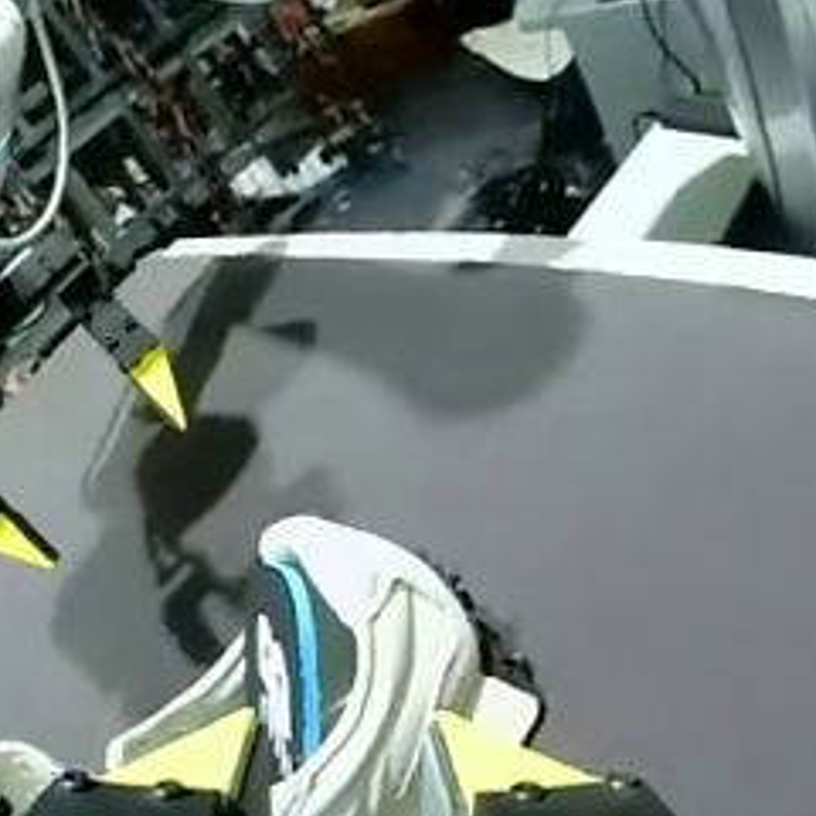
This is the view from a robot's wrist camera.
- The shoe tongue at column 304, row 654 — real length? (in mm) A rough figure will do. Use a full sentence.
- The real-world length of the shoe tongue at column 304, row 654 comes to approximately 66 millimetres.
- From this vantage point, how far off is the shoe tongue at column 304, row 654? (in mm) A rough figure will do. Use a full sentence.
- The range from the camera to the shoe tongue at column 304, row 654 is 223 millimetres.
